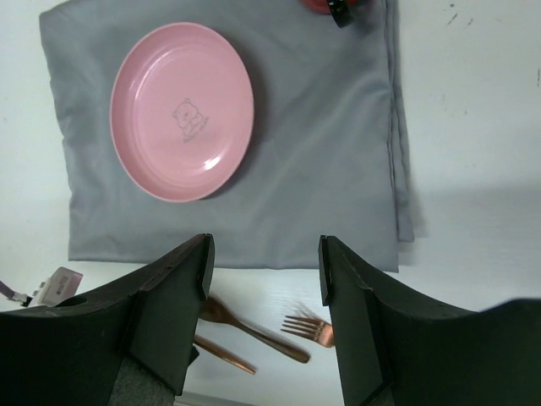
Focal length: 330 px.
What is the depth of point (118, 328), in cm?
6.8
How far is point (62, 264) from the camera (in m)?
0.516
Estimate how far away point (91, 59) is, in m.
0.444
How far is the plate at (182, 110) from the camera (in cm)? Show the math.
True size ≈ 19.8 cm
Edge pixels: (181, 23), (181, 201)
Apparent size = 201 - 23 = 178 px
Distance = focal length * true size / apparent size = 330 * 19.8 / 178 = 36.7 cm
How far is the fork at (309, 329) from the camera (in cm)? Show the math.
True size ≈ 2.4 cm
Edge pixels: (306, 338), (314, 318)
Apparent size = sqrt((314 - 306)^2 + (338 - 318)^2) = 22 px
Distance = focal length * true size / apparent size = 330 * 2.4 / 22 = 36.0 cm
